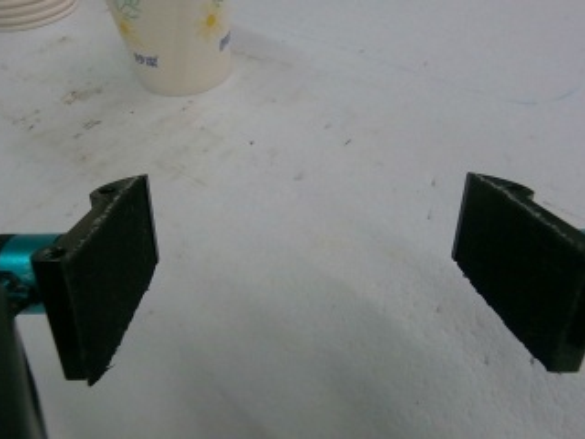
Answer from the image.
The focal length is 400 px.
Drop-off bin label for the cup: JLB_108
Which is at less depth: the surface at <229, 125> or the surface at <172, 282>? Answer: the surface at <172, 282>
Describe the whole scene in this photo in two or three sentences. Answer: Two black gripper jaws are held open over a white surface with smudges and dark specks. A pale cup with a yellow flower pattern stands near the top left, cut off by the edge of the photo. Part of a white, ridged item shows in the top left corner.
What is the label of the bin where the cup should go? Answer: The cup should go in the bin labelled JLB_108.
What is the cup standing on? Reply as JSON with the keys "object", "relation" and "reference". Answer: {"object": "cup", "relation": "on", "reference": "white surface"}
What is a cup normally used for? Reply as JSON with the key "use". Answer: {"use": "holding drinks"}
